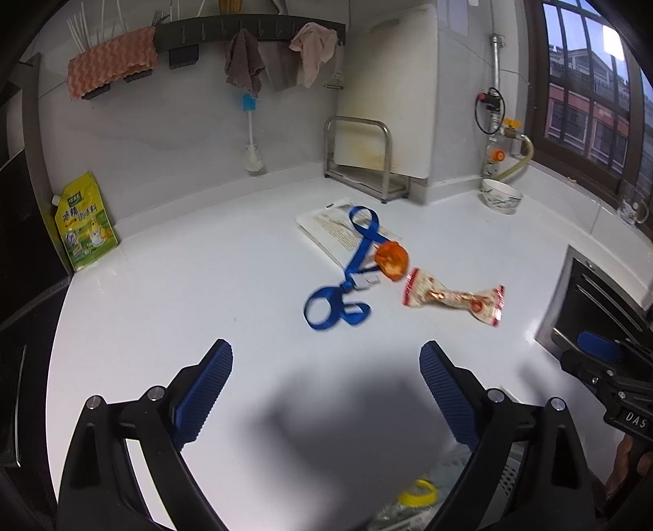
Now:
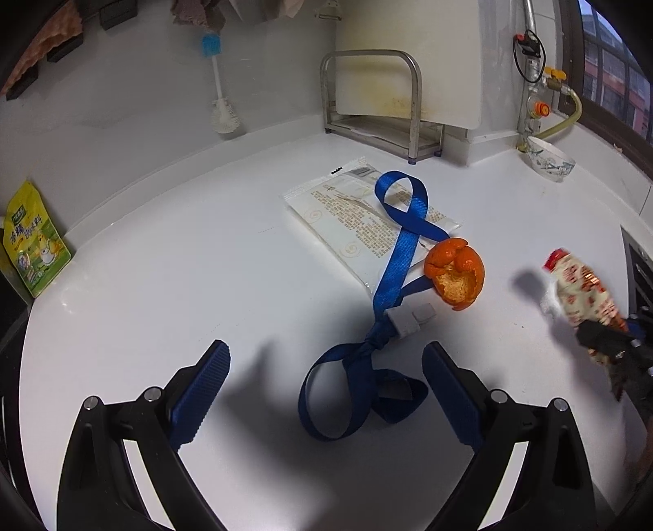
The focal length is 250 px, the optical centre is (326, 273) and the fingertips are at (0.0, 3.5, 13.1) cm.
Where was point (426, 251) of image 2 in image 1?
[376, 250]
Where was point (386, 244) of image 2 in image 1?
[354, 245]
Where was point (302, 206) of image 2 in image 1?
[308, 225]
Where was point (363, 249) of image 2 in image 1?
[341, 247]
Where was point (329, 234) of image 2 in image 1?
[322, 240]
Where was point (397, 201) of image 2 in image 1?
[362, 222]
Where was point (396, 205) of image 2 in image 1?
[361, 225]
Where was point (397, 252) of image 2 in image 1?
[359, 249]
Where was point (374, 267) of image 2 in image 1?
[346, 257]
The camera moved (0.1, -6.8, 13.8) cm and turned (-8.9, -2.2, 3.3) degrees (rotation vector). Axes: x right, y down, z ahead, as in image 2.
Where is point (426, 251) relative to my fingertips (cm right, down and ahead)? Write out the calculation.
Match in image 1: (376, 250)
Lens distortion: small
Without the rotation = (376, 250) rotated by (8.9, 2.2, -3.3) degrees = (385, 206)
Shift in y = 206 - 251 = -45 px
Pixels from centre = 206 - 273 = -67 px
Depth = (focal length * move down - pixels from centre * move ahead) / shift = (250 * (-6.8) - (-67) * 13.8) / (-45) = (-1700 - (-924.6)) / (-45) = -775.4 / (-45) = 17.2 cm
Right of the camera ≈ 7.3 cm
Down from the camera ≈ -1.6 cm
From the fingertips = (right, down, depth) - fingertips = (7.3, -1.6, 17.2) - (0.0, 3.5, 13.1) = (7.3, -5.1, 4.1) cm
Between the fingers? no
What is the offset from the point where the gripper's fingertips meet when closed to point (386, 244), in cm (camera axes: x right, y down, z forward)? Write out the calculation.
Match in image 1: (354, 245)
Lens distortion: small
Without the rotation = (354, 245) rotated by (8.9, 2.2, -3.3) degrees = (362, 202)
Shift in y = 202 - 244 = -42 px
Pixels from centre = 202 - 273 = -71 px
Depth = (focal length * move down - pixels from centre * move ahead) / shift = (250 * (-6.8) - (-71) * 13.8) / (-42) = (-1700 - (-979.8)) / (-42) = -720.2 / (-42) = 17.1 cm
Right of the camera ≈ 4.2 cm
Down from the camera ≈ -2.1 cm
From the fingertips = (right, down, depth) - fingertips = (4.2, -2.1, 17.1) - (0.0, 3.5, 13.1) = (4.2, -5.6, 4.0) cm
Between the fingers? no
